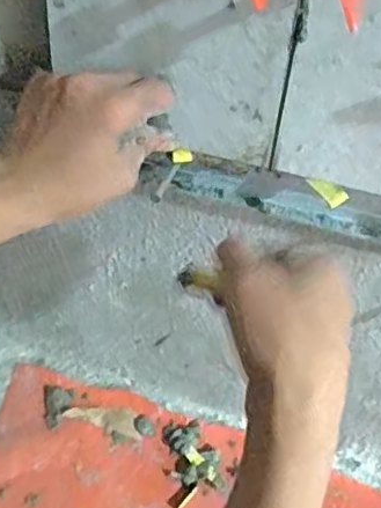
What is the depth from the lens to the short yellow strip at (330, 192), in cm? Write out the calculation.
Edge pixels: (309, 179), (335, 208)
Physical span parallel to the image plane ≈ 2.5 cm
Span in pixels = √((335 - 309)² + (208 - 179)²) = 39 px
Focal length ≈ 660 px
Depth = focal length · physical span / span in pixels = 660 · 2.5 / 39 = 42.3 cm
